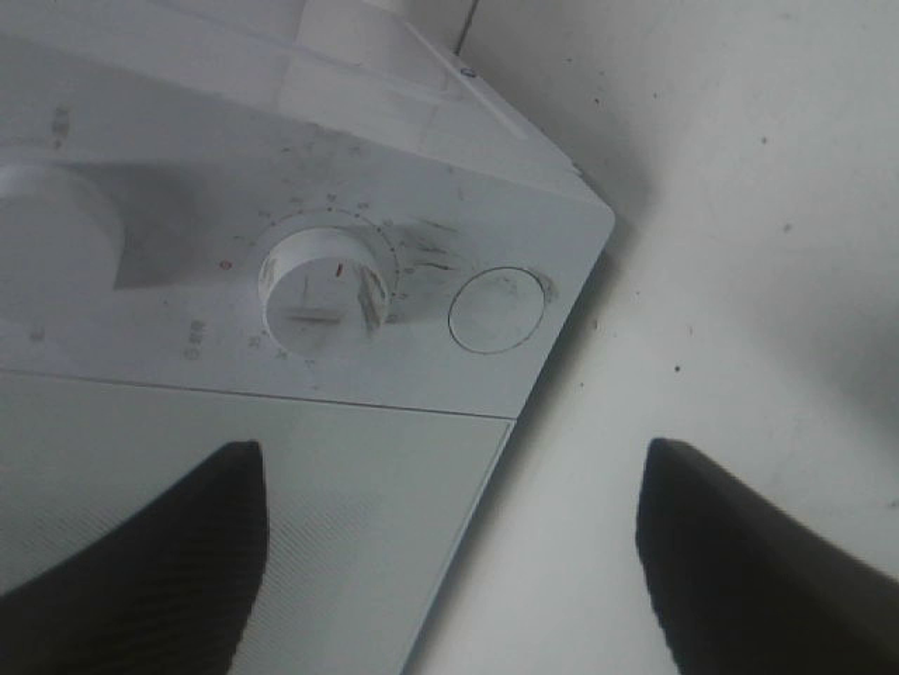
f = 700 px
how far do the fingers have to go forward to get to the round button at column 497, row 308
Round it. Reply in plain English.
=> The round button at column 497, row 308 lies ahead of the gripper tips, along the gripper axis, by 13 cm.
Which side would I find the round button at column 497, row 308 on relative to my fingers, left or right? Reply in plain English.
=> Measured against the claw, the round button at column 497, row 308 lies right.
